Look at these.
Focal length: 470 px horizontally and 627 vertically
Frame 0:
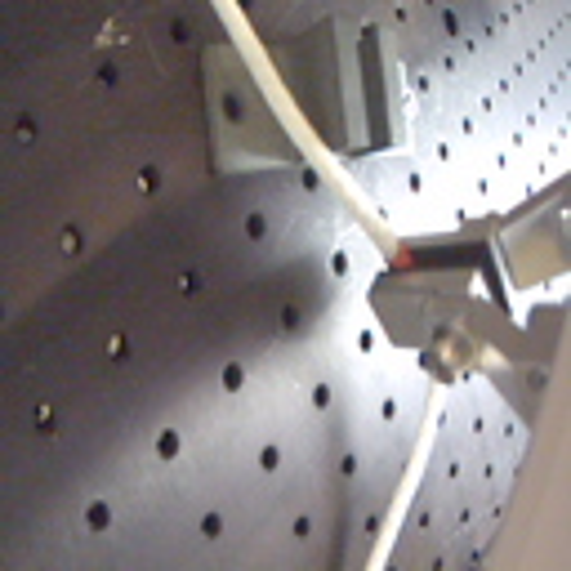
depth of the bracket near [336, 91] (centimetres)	12.1
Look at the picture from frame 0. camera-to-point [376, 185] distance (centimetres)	16.8
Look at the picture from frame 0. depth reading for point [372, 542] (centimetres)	16.9
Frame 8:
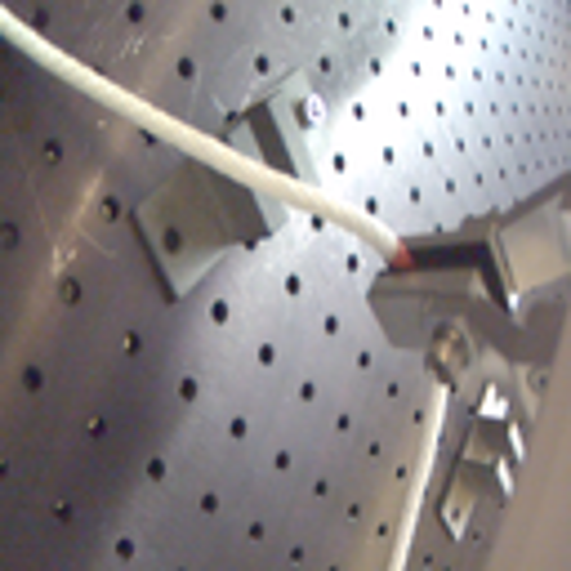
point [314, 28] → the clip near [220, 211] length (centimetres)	8.2
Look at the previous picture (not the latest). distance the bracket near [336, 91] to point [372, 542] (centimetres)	12.5
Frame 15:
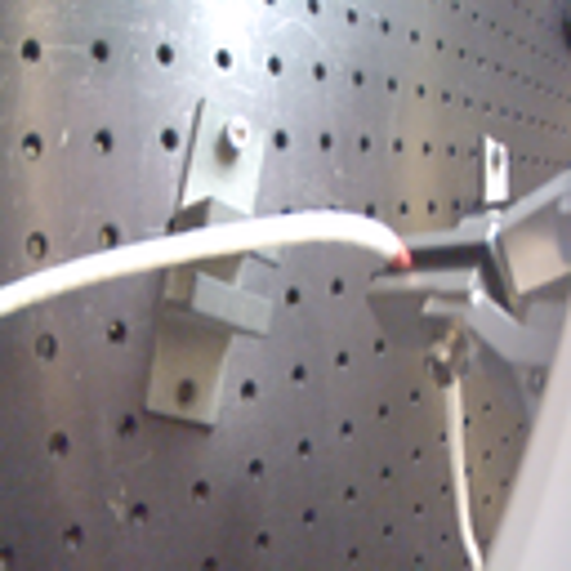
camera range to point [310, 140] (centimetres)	19.5
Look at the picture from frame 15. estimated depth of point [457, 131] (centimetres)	26.2
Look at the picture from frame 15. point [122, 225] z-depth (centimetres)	14.8
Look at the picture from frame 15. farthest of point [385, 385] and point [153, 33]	point [385, 385]
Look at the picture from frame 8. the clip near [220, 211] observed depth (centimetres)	16.2
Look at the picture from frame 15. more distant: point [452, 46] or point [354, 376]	point [452, 46]
